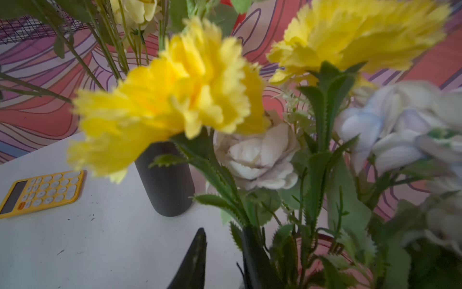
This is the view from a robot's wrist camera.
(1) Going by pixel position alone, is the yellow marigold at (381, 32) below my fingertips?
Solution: no
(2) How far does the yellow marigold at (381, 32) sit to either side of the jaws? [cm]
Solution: right 6.5
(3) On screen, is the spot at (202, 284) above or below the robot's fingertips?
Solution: below
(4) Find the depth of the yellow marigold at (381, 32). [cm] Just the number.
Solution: 6.7
